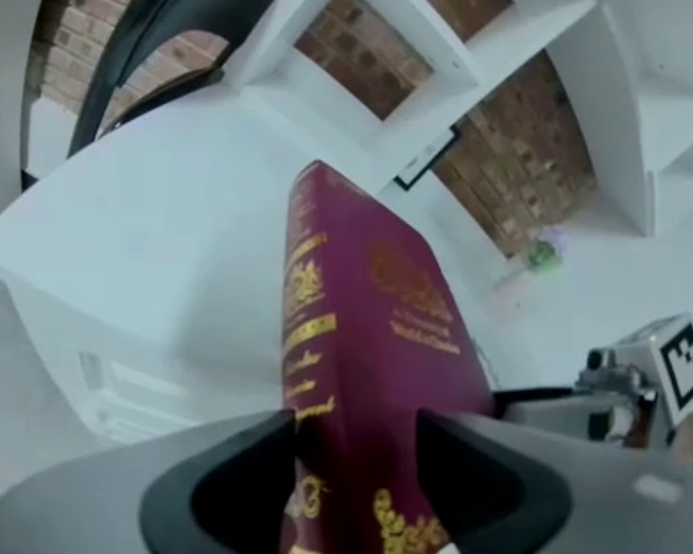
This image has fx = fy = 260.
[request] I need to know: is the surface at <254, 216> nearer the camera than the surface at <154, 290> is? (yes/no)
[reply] No.
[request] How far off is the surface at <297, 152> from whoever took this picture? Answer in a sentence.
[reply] In this image, the depth of the surface at <297, 152> is roughly 0.333 meters.
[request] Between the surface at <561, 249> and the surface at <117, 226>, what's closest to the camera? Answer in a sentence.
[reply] Between the surface at <117, 226> and the surface at <561, 249>, the nearer to the camera turns out to be the surface at <117, 226>.
